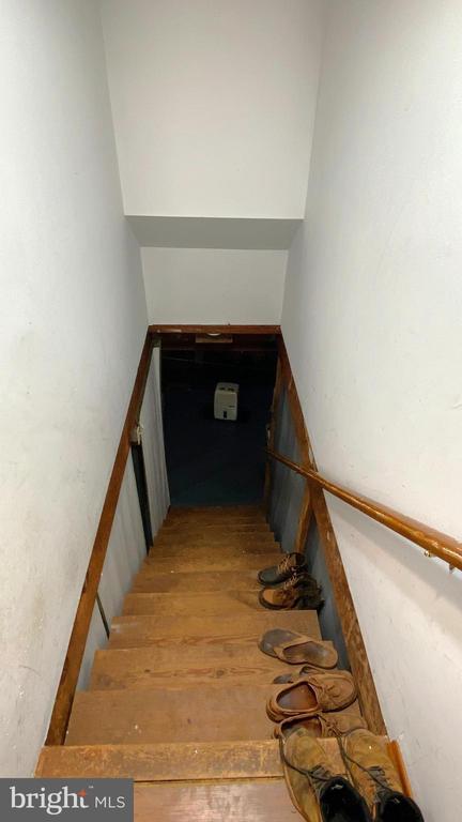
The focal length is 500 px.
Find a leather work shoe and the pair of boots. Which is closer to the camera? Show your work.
Leather work shoe: at (321, 725), depth ≈ 125.8 cm
Pair of boots: at (340, 790), depth ≈ 102.6 cm
Comparison: 102.6 < 125.8
Answer: pair of boots
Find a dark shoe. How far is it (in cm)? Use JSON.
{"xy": [378, 777], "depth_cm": 107.1}
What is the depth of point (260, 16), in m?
1.762
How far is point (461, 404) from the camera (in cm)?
88.5
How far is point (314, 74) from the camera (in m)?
1.873
